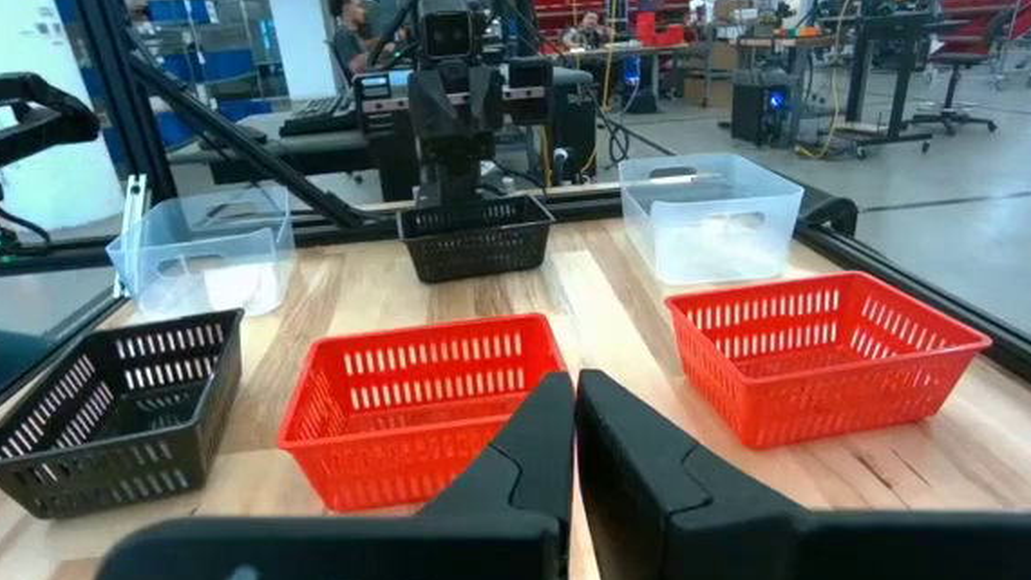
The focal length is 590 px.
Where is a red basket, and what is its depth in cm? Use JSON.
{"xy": [809, 335], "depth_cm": 42.3}
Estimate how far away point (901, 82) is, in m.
4.31
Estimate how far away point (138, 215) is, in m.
0.66
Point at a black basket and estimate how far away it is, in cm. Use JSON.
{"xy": [471, 239], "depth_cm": 58.7}
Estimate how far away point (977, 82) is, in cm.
480.4
